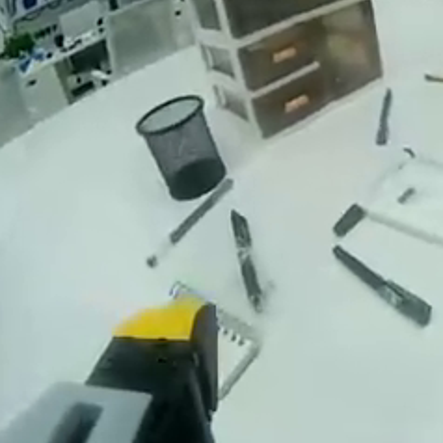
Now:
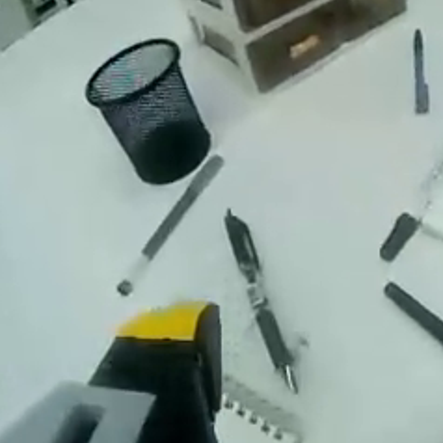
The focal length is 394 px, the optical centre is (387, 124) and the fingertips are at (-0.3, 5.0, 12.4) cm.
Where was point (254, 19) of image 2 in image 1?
[257, 82]
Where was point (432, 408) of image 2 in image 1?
[360, 329]
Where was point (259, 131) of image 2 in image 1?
[262, 163]
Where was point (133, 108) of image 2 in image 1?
[169, 138]
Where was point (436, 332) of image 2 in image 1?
[367, 279]
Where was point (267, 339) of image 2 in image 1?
[246, 282]
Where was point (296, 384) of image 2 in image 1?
[262, 309]
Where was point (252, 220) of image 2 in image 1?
[248, 215]
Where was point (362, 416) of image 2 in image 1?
[305, 331]
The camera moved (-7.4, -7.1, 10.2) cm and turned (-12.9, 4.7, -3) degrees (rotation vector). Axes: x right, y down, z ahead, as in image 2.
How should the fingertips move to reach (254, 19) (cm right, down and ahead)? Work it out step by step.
Same point in image 1: (257, 82)
Lens distortion: too large to triangulate
Depth ≈ 31.8 cm
Right of the camera ≈ -11.5 cm
Down from the camera ≈ -9.1 cm
From the fingertips = (right, down, depth) − fingertips = (-11.5, -9.1, 31.8) − (-0.3, 5.0, 12.4) = (-11.2, -14.1, 19.4) cm
Would the fingertips close on that exact spot? no
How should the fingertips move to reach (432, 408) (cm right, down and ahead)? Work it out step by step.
Same point in image 1: (360, 329)
Lens distortion: too large to triangulate
Depth ≈ 17.4 cm
Right of the camera ≈ 2.5 cm
Down from the camera ≈ 15.6 cm
From the fingertips = (right, down, depth) − fingertips = (2.5, 15.6, 17.4) − (-0.3, 5.0, 12.4) = (2.8, 10.6, 5.0) cm
Would the fingertips close on that exact spot? no
